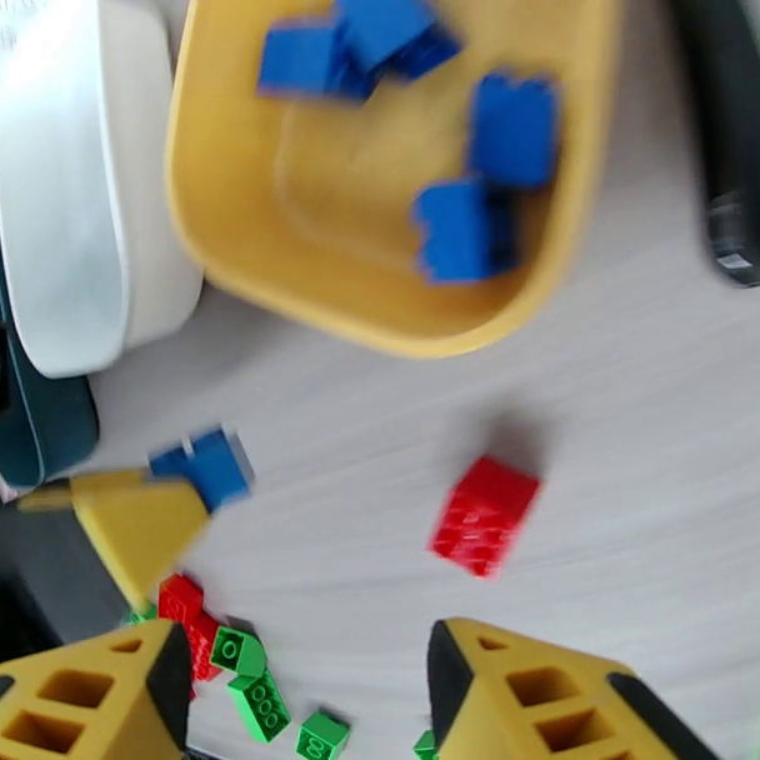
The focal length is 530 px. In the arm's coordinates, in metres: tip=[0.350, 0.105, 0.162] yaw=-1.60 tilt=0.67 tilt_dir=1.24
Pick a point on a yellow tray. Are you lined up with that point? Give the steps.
Yellow tray: at (291, 194)
Going straight down, the gripper lands at: (541, 420)
Error right in the image: about -0.122 m
Error up in the image: about 0.090 m
Image right, in the arm's axes = (cos(yaw), sin(yaw)) = (cos(-1.60), sin(-1.60)) = (-0.029, -1.000)
Image up, in the arm's axes = (-sin(yaw), cos(yaw)) = (1.000, -0.029)
Move = error right * image right + error up * image up = -0.122 * (-0.029, -1.000) + 0.090 * (1.000, -0.029) = (0.094, 0.119) m
Goal = tip + move = (0.350, 0.105) + (0.094, 0.119) = (0.444, 0.224) m
Length of the move = sqrt(0.094^2 + 0.119^2) = 0.152 m
Lined up (within 0.02 m)? 0.152 >= 0.02, so no
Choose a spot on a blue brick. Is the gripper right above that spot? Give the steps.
Blue brick: at (514, 130)
Going straight down, the gripper lands at: (541, 420)
Error right in the image: about -0.011 m
Error up in the image: about 0.112 m
Image right, in the arm's axes = (cos(yaw), sin(yaw)) = (cos(-1.60), sin(-1.60)) = (-0.029, -1.000)
Image up, in the arm's axes = (-sin(yaw), cos(yaw)) = (1.000, -0.029)
Move = error right * image right + error up * image up = -0.011 * (-0.029, -1.000) + 0.112 * (1.000, -0.029) = (0.112, 0.008) m
Goal = tip + move = (0.350, 0.105) + (0.112, 0.008) = (0.462, 0.113) m
Length of the move = sqrt(0.112^2 + 0.008^2) = 0.112 m
Lined up (within 0.02 m)? 0.112 >= 0.02, so no
